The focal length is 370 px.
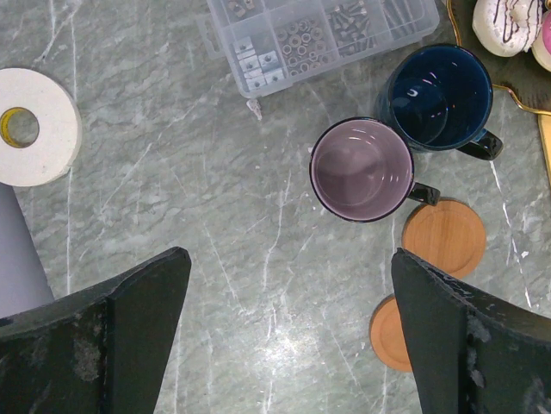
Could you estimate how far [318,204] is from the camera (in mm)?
400

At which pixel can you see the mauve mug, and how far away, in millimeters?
(361, 168), 389 millimeters

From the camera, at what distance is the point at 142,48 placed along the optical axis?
40.0 centimetres

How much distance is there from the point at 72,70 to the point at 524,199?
19.86 inches

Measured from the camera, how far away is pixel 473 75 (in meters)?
0.312

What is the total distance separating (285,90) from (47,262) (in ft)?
1.049

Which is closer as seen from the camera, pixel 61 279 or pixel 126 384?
pixel 126 384

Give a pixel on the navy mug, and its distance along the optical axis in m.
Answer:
(442, 95), 0.370 m

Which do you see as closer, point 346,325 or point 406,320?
point 406,320

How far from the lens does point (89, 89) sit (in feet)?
1.334

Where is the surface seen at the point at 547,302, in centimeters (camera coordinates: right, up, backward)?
(30.6, -10.7, -39.1)

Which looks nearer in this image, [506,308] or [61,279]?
[506,308]

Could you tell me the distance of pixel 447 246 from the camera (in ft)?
1.275

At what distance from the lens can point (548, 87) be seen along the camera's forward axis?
35.9cm

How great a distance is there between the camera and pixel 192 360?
42.2 centimetres

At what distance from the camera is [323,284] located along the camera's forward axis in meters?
0.406

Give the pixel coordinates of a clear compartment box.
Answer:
[318,34]

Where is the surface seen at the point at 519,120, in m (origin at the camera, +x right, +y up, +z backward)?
(0.263, 0.093, -0.379)

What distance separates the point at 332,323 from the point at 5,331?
0.372 m

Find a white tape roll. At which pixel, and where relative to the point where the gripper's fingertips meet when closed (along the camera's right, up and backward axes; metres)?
[21,127], offset (-0.274, 0.103, -0.262)

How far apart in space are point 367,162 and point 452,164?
3.69 inches
